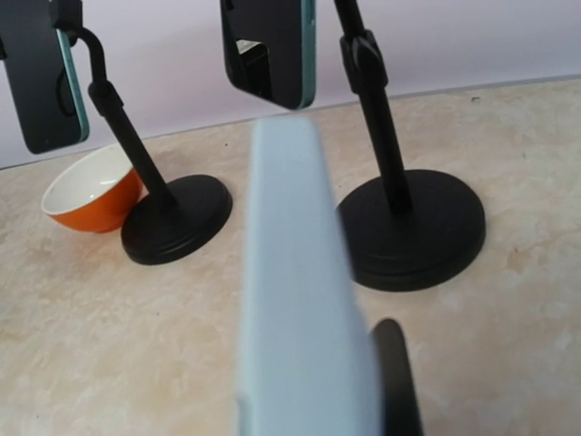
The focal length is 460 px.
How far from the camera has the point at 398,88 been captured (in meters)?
0.515

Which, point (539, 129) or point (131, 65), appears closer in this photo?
point (539, 129)

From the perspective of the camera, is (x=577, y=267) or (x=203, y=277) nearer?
(x=577, y=267)

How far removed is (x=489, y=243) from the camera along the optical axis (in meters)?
0.295

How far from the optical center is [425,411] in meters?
0.226

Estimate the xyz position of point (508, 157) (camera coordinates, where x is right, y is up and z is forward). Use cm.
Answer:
(18.1, 4.9, 35.3)

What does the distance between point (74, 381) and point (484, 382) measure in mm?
282

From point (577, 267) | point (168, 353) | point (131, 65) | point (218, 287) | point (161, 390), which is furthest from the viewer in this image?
point (131, 65)

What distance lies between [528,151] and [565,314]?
162 millimetres

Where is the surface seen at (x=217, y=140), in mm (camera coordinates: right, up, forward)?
(-82, 93, 544)

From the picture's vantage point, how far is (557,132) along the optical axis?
356mm

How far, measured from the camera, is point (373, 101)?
0.834 feet

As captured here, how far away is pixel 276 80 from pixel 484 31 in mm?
332

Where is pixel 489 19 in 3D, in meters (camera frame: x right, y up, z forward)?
(0.209, 0.204, 0.431)

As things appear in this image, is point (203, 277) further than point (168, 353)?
Yes

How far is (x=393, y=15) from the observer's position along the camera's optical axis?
458 millimetres

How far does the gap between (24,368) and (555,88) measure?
0.545 metres

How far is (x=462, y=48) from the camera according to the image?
46.2 centimetres

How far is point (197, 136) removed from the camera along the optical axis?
0.569 meters

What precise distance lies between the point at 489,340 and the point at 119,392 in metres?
0.243

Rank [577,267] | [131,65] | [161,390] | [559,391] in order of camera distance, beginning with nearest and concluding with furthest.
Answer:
[559,391]
[577,267]
[161,390]
[131,65]

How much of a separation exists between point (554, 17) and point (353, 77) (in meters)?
0.314

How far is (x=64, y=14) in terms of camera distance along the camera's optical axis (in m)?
0.275
